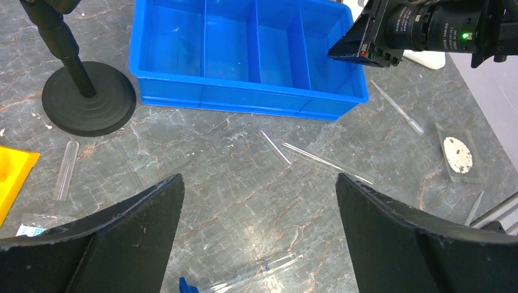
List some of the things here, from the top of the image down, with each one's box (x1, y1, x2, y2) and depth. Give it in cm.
blue divided tray: [130, 0, 368, 120]; 47.8 cm
black round stand: [42, 62, 136, 137]; 35.8 cm
clear plastic bag: [436, 123, 485, 183]; 56.8 cm
white plastic object: [53, 140, 79, 201]; 32.1 cm
yellow plastic tray: [0, 146, 40, 226]; 30.3 cm
white plastic object: [200, 251, 303, 293]; 36.7 cm

